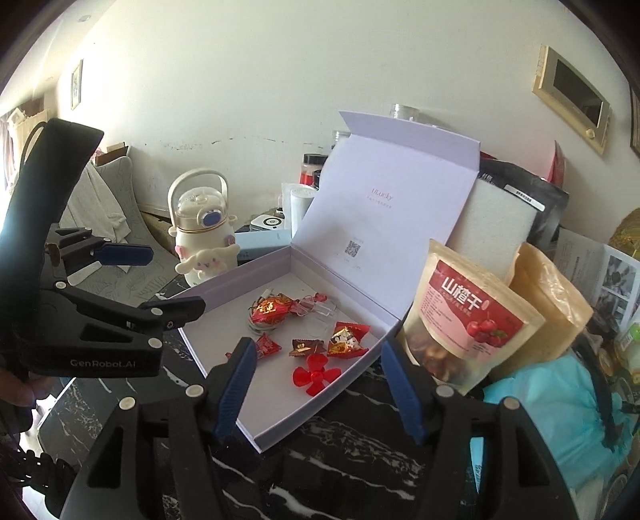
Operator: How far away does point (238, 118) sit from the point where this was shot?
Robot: The z-distance from the camera to point (238, 118) is 54.9 cm.
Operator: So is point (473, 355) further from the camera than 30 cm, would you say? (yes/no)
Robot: No
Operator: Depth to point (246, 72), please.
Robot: Point (246, 72) is at a depth of 46.4 cm.
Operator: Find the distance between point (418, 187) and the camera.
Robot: In this image, the depth of point (418, 187) is roughly 29.6 cm.
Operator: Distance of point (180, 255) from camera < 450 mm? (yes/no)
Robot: Yes
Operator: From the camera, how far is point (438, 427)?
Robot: In camera coordinates, point (438, 427) has a depth of 6.1 cm.
